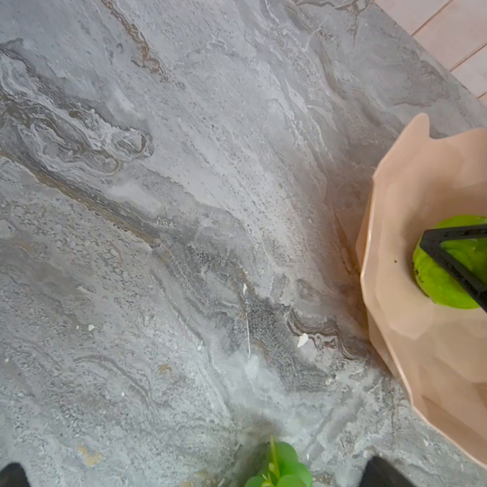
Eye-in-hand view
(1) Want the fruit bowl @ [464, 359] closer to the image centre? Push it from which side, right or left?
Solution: right
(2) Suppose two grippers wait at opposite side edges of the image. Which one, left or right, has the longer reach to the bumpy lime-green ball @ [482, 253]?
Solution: left
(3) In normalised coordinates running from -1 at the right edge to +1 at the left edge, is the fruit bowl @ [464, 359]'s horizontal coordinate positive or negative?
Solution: negative
